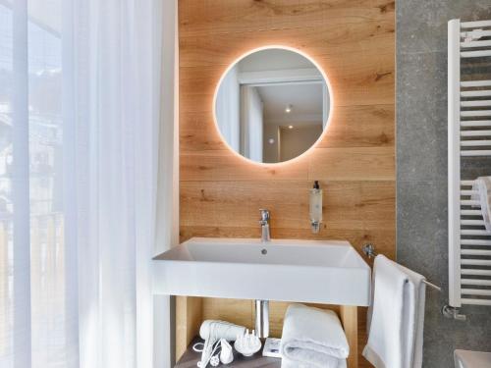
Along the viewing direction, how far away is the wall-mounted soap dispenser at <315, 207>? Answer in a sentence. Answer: The picture puts the wall-mounted soap dispenser at <315, 207> at a depth of 1.56 m.
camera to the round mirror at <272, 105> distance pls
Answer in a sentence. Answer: The z-distance from the camera to the round mirror at <272, 105> is 1.70 m.
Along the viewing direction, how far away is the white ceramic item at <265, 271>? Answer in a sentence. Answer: The camera sees the white ceramic item at <265, 271> at a depth of 1.24 m.
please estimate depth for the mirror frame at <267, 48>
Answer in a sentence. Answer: From the viewpoint of this photo, the mirror frame at <267, 48> is 1.68 m away.
